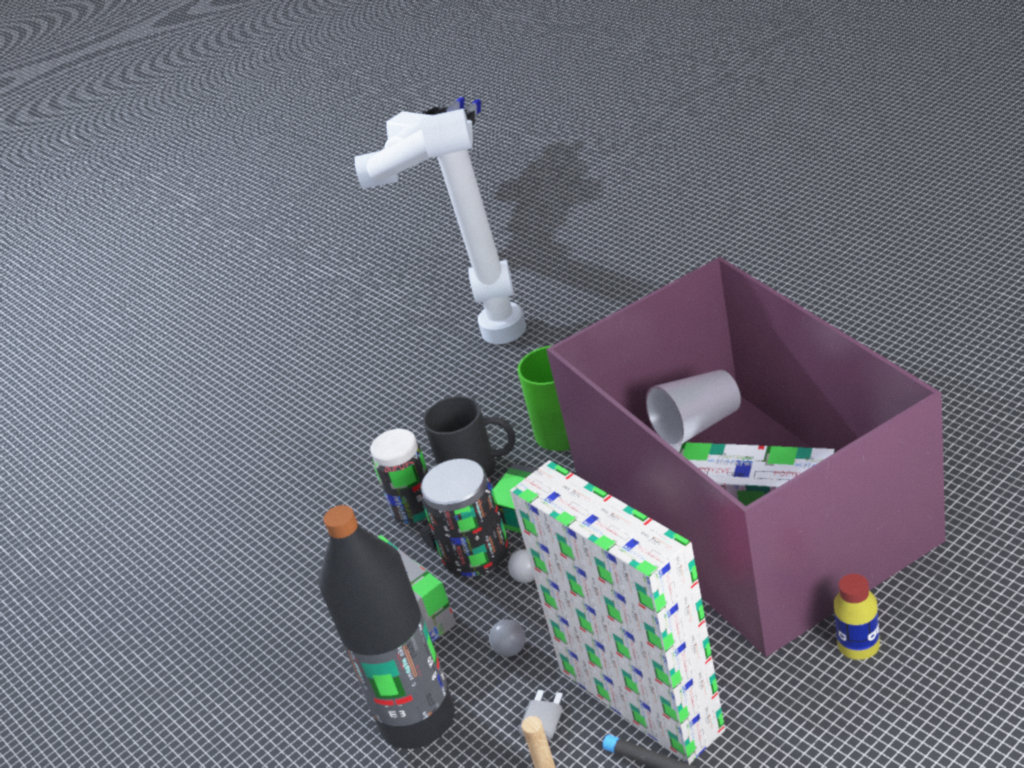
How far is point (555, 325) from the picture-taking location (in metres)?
2.08

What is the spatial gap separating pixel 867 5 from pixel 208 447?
1555 millimetres

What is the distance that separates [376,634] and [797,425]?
64.3cm

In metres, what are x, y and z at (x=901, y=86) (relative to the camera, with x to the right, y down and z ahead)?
(0.678, -0.518, 2.431)

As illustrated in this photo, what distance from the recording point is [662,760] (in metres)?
1.42

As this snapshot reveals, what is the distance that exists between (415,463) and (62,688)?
50.8cm

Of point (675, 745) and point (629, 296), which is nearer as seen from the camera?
point (675, 745)

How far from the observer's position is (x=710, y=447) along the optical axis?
5.528ft

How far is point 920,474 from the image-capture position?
59.42 inches

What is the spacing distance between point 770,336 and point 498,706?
1.835 feet

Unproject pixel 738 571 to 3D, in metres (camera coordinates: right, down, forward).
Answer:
(0.239, 0.198, 1.471)

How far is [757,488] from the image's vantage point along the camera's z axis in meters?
1.62

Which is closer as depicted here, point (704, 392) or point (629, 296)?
point (704, 392)

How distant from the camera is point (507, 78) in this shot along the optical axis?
2784 mm

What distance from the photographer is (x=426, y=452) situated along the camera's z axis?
6.277ft

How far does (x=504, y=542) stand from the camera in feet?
5.60

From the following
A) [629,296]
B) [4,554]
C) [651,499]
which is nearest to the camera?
[651,499]
